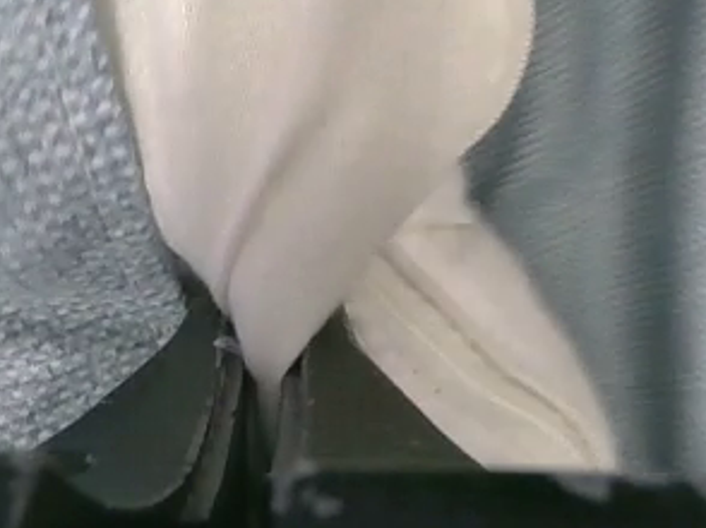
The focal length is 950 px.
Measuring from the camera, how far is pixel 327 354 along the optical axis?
0.340 ft

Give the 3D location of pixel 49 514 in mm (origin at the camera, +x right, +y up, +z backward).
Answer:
(-12, -10, -37)

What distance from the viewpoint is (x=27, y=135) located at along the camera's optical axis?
0.107m

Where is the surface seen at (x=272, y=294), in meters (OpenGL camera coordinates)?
(-0.010, -0.004, -0.121)

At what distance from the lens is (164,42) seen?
0.108m

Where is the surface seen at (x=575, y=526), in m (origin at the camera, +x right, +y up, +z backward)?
(0.007, -0.009, -0.031)

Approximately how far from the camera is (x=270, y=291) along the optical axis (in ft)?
0.391

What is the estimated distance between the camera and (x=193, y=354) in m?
0.102

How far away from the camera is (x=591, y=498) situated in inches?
1.27

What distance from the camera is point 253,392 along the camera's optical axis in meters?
0.097

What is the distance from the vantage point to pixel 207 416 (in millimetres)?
86

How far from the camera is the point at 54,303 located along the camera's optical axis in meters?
0.119
